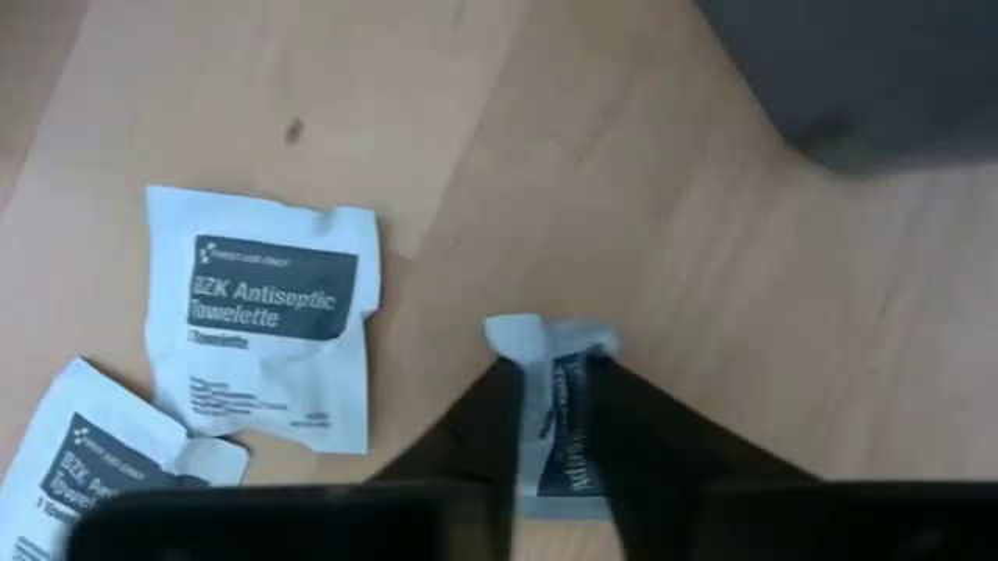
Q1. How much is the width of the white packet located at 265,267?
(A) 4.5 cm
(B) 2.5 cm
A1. (A)

